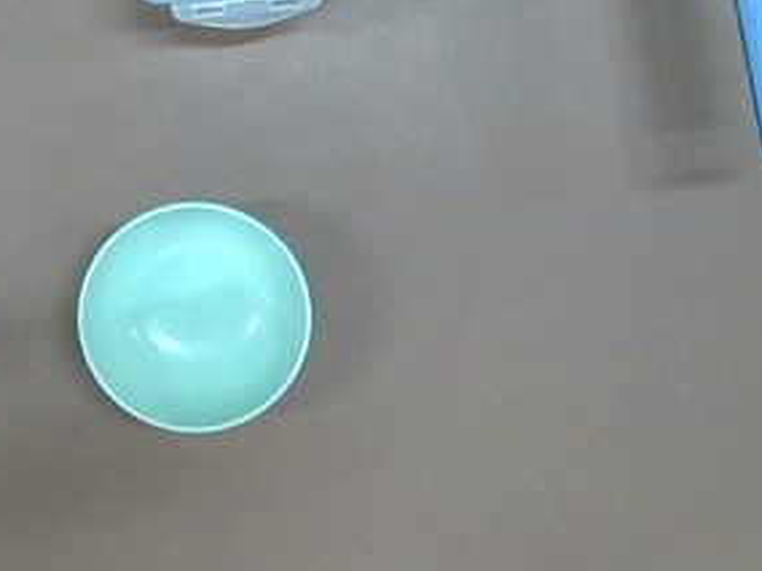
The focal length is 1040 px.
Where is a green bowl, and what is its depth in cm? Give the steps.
Position in the image: (197, 301)
Endpoints: (79, 317), (309, 317)
Size in the image = 309 - 79 = 230 px
True size ≈ 13.9 cm
Depth = focal length · true size / size in the image = 1040 · 13.9 / 230 = 62.9 cm
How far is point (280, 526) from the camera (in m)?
0.660
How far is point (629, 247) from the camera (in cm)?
63.8
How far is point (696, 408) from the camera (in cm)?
64.9
